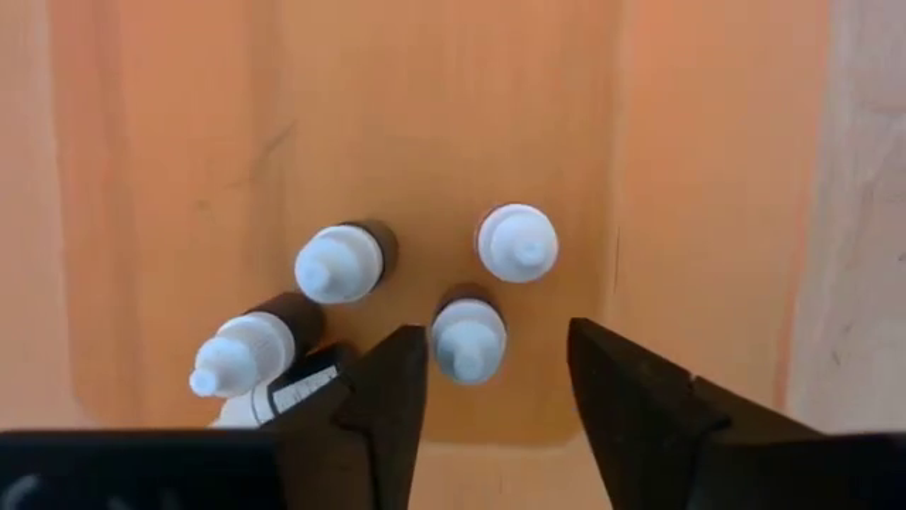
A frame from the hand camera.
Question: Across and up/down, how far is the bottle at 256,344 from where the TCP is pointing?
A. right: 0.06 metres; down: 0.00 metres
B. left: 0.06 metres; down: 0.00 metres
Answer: B

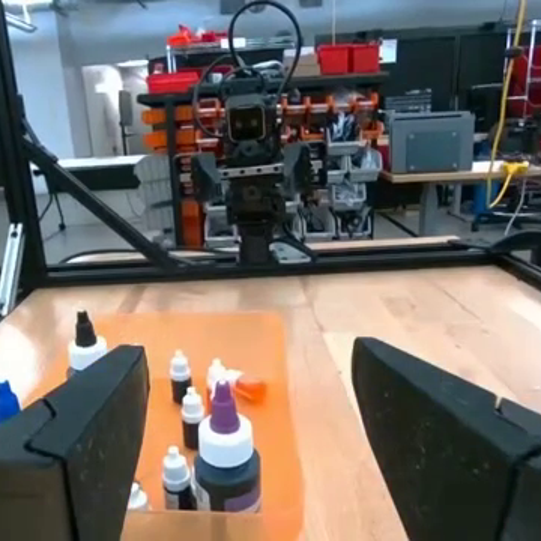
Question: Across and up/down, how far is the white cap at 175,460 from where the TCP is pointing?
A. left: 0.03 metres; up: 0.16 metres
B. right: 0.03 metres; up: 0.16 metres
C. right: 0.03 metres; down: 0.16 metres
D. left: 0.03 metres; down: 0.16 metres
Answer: D

